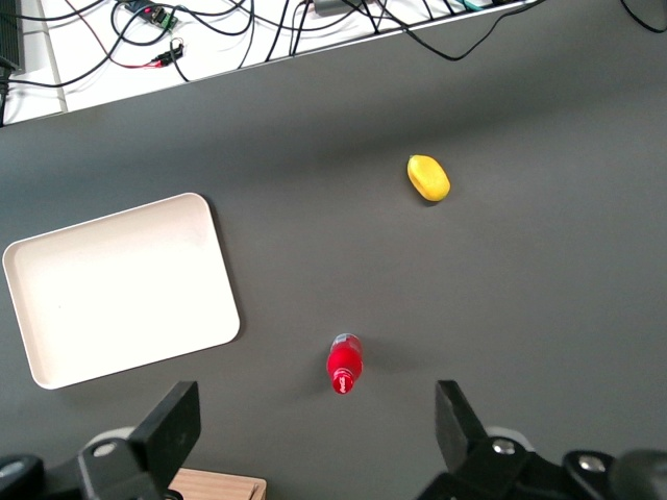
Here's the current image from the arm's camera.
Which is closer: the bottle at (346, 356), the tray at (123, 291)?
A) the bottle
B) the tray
A) the bottle
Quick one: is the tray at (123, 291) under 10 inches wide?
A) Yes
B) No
B) No
